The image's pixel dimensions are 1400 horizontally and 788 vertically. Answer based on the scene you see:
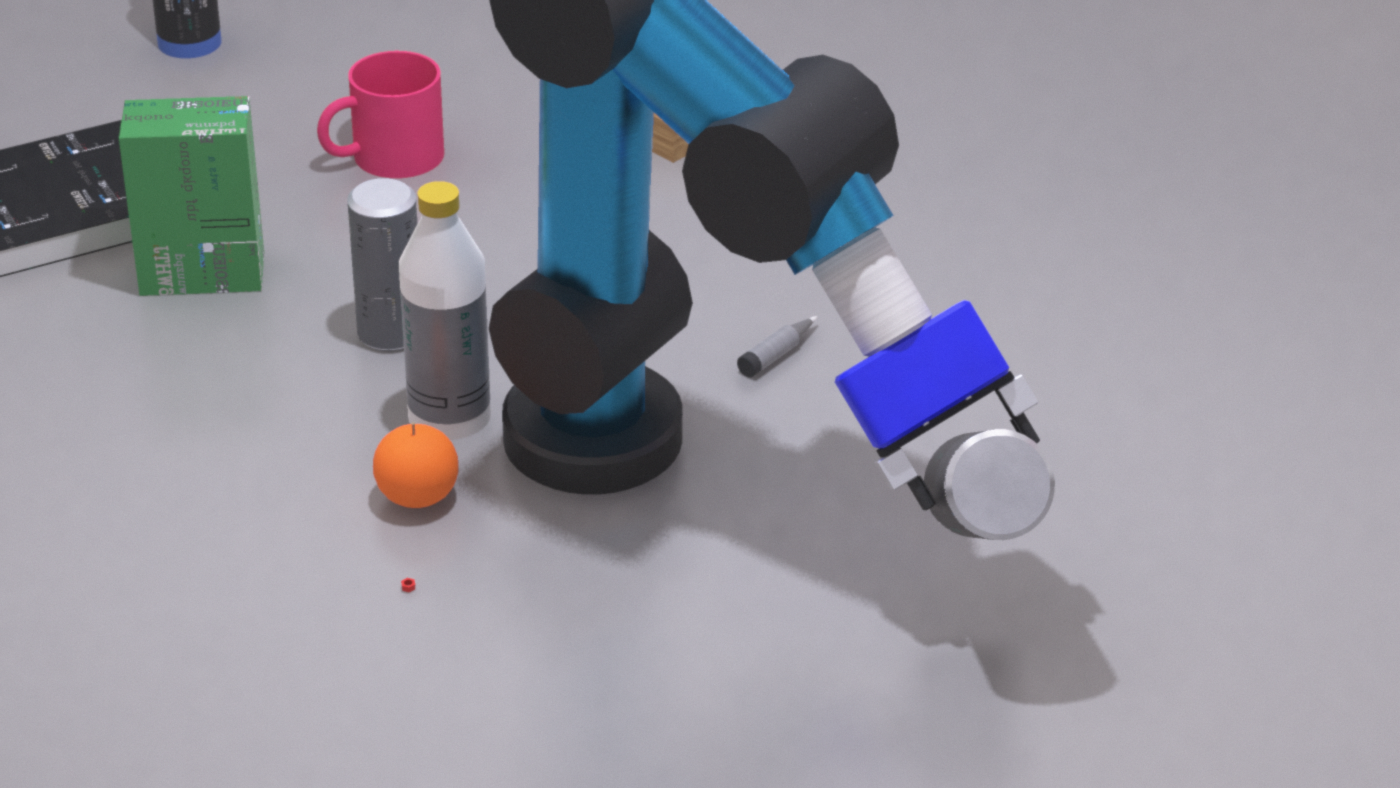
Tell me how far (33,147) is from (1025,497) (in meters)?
1.01

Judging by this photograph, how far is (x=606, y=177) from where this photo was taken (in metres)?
1.94

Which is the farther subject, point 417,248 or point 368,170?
point 368,170

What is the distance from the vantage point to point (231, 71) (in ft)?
8.45

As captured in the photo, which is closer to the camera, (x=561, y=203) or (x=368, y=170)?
(x=561, y=203)

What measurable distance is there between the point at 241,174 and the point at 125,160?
9.1cm

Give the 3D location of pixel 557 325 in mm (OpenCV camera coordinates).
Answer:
(-102, -49, 2004)

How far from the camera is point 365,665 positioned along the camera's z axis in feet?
6.33

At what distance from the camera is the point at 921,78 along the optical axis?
101.59 inches

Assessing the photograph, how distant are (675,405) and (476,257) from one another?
19.0 cm

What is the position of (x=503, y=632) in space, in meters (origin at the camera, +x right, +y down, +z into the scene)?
(-0.138, 0.167, 1.958)

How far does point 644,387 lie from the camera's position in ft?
6.87

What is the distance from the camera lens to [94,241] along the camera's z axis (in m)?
2.33

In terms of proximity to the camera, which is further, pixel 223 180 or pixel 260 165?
pixel 260 165

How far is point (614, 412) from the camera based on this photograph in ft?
6.80

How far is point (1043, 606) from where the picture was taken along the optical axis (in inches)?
78.23

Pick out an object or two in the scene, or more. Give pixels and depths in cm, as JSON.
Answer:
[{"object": "bottle", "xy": [445, 319], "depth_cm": 206.7}, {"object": "box", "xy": [192, 195], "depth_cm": 222.9}]

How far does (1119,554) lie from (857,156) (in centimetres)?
37.1
